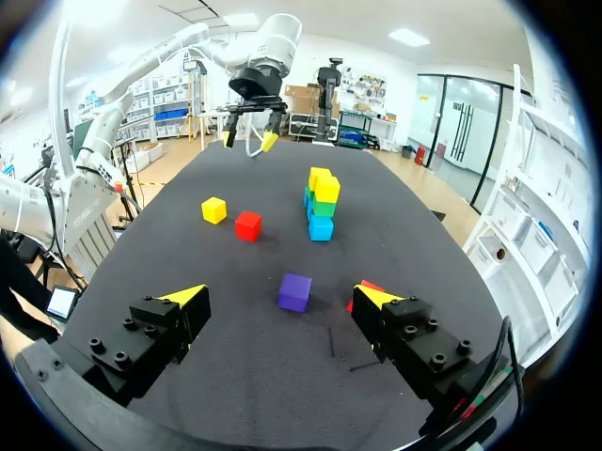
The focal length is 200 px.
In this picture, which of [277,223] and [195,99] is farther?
[195,99]

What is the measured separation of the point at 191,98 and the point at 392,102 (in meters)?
4.712

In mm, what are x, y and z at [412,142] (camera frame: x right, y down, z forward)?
(3145, -1958, 4070)

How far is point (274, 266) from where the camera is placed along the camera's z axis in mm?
254

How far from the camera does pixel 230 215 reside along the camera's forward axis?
13.32 inches

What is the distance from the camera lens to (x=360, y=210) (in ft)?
1.246

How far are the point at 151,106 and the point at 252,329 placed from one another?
569.6 cm

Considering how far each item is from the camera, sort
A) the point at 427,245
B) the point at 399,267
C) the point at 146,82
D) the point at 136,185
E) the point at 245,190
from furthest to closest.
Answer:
the point at 146,82
the point at 136,185
the point at 245,190
the point at 427,245
the point at 399,267

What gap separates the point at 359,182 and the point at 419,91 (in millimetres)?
5190

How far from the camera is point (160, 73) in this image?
10.203 ft

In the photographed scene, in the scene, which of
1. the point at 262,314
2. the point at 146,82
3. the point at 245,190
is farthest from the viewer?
the point at 146,82

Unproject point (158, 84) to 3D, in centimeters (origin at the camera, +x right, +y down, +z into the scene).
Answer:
(-322.0, -335.6, 326.3)

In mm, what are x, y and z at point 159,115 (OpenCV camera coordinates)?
(-3226, -2610, 3693)

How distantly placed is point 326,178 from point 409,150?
4.843 m

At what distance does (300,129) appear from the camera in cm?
376.5

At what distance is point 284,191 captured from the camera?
1.391 feet

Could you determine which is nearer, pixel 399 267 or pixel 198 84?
pixel 399 267

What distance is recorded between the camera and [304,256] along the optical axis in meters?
0.272

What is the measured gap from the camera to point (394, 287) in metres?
0.230

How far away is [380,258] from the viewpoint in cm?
27.3

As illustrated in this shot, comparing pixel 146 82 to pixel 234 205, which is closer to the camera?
pixel 234 205

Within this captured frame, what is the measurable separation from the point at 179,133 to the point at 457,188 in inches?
249.61

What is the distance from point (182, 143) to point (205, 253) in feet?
14.994
